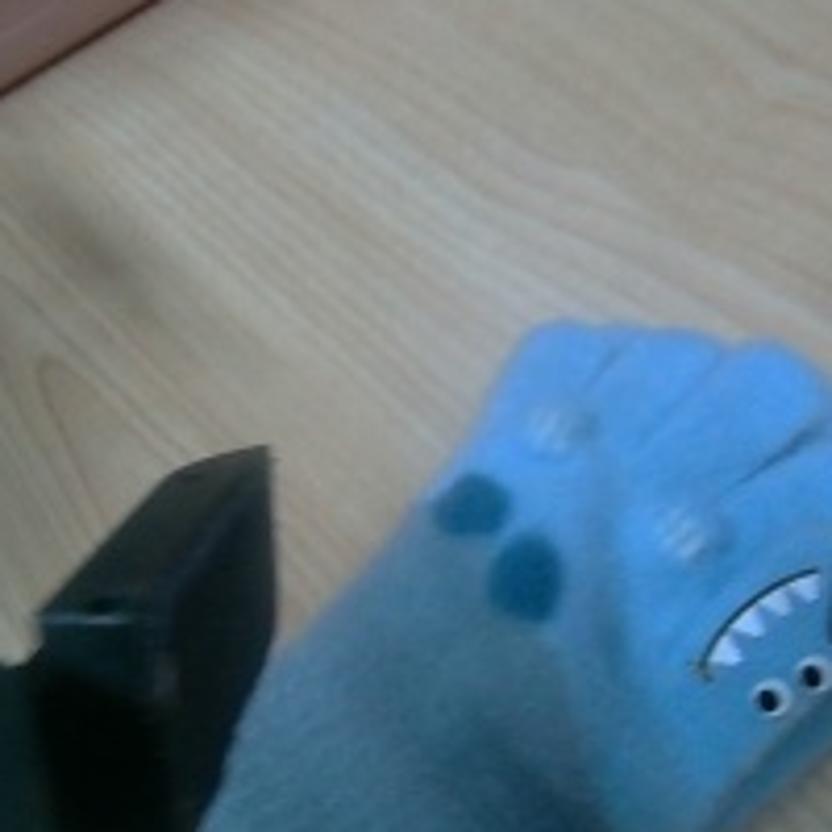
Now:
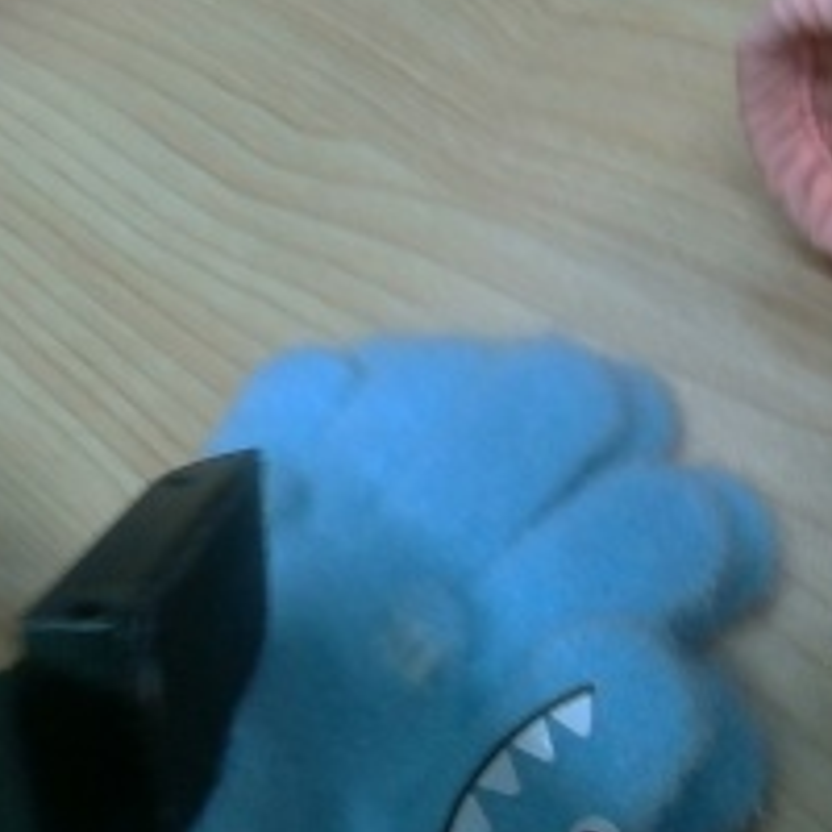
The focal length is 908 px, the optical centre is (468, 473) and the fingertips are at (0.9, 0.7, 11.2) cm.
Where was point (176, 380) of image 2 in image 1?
[436, 334]
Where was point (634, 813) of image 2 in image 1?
out of view
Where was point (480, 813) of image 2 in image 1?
[732, 646]
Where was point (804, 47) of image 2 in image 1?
out of view
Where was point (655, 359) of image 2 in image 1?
out of view
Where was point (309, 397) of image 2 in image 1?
[576, 359]
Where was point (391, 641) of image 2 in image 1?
[667, 531]
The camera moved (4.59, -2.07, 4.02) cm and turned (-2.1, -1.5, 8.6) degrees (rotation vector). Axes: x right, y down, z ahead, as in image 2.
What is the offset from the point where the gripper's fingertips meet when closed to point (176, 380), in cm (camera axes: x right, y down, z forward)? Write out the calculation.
Match in image 1: (436, 334)
Lens distortion: small
Corrected for the turn = (436, 334) rotated by (2.1, 1.5, -8.6) degrees = (437, 305)
Disparity in x = 437 − 176 = 261 px
Pixels from centre = 437 − 468 = -31 px
Depth = (focal length × move right − pixels from centre × move ahead) ÷ disparity = (908 × 4.59 − (-31) × 4.02) ÷ 261 = (4167.72 − (-124.62)) ÷ 261 = 4292.34 ÷ 261 = 16.4 cm
Right of the camera = (x − centre x) × depth ÷ focal length = (176 − 468) × 16.4 ÷ 908 = -5.3 cm
Down from the camera = (y − centre y) × depth ÷ focal length = (380 − 473) × 16.4 ÷ 908 = -1.7 cm
From the fingertips = (right, down, depth) − fingertips = (-5.3, -1.7, 16.4) − (0.9, 0.7, 11.2) = (-6.2, -2.4, 5.2) cm
Between the fingers? no
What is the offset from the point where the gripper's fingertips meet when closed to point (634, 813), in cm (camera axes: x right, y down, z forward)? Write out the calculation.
Match in image 1: out of view, so can't triangulate
Depth ≈ 9.4 cm
Right of the camera = (x − centre x) × depth ÷ focal length = (634 − 468) × 9.4 ÷ 908 = 1.7 cm
Down from the camera = (y − centre y) × depth ÷ focal length = (813 − 473) × 9.4 ÷ 908 = 3.5 cm
From the fingertips = (right, down, depth) − fingertips = (1.7, 3.5, 9.4) − (0.9, 0.7, 11.2) = (0.8, 2.8, -1.8) cm
Between the fingers? no
